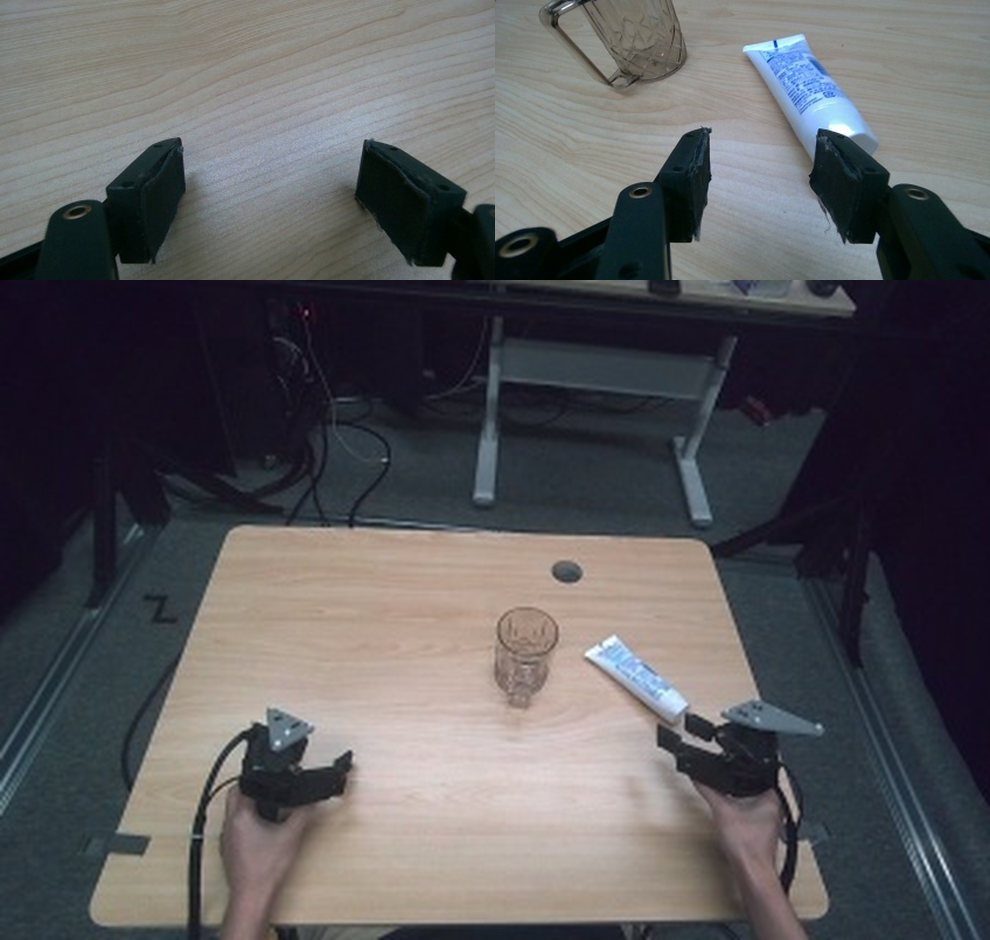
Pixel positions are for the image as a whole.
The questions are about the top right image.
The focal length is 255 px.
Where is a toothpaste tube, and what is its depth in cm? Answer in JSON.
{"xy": [807, 82], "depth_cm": 16.7}
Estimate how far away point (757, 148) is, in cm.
18.4
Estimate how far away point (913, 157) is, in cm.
16.4
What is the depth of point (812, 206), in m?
0.153
